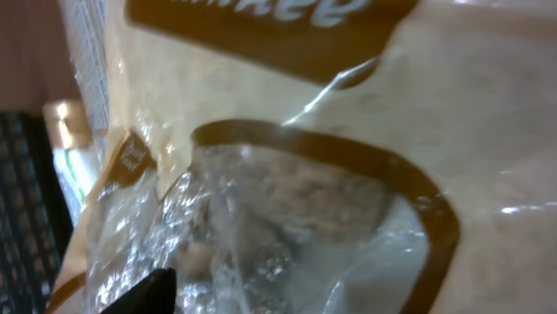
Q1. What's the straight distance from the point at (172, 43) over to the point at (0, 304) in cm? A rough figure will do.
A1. 54

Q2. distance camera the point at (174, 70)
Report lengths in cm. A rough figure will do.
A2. 11

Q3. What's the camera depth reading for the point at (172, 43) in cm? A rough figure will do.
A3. 11

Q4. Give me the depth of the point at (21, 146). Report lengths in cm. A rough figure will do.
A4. 46

